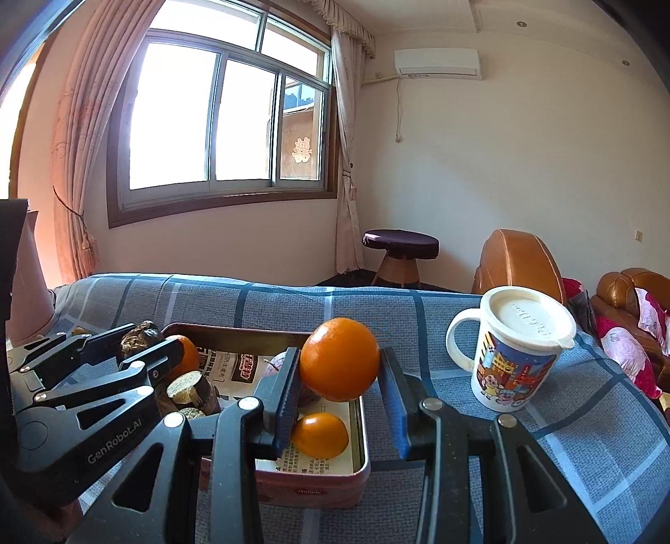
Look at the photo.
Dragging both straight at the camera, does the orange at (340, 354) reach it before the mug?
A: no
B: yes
B

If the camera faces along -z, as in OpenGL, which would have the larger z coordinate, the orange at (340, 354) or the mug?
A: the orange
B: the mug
A

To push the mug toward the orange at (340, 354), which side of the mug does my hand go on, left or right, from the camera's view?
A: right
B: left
A

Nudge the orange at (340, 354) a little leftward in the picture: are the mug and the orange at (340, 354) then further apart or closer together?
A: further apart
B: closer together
A

